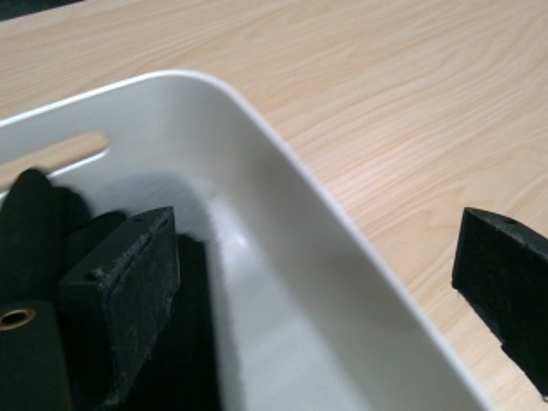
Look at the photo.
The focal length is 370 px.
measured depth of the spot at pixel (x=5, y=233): 165 mm
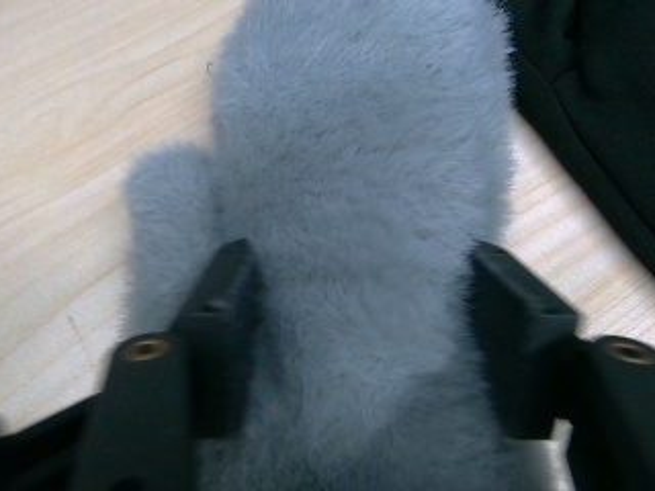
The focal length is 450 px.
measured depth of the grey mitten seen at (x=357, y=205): 94 mm
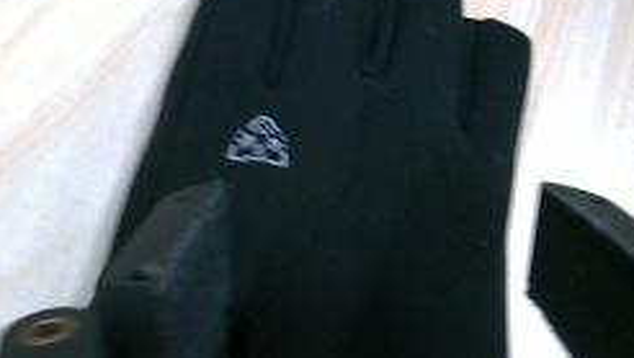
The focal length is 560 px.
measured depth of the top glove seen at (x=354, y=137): 164 mm
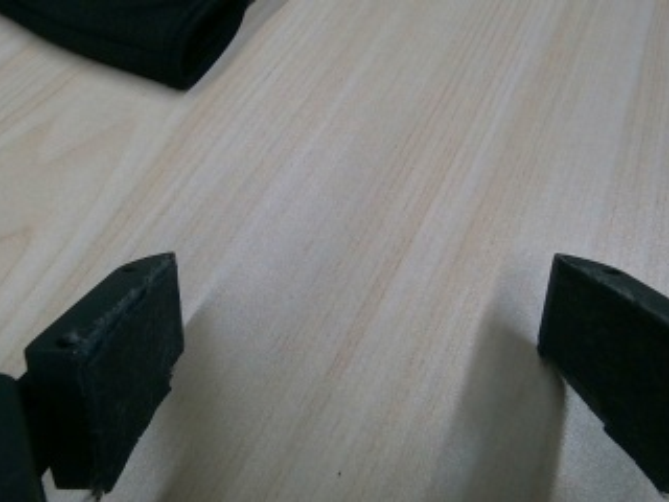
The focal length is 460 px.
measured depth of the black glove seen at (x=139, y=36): 133 mm
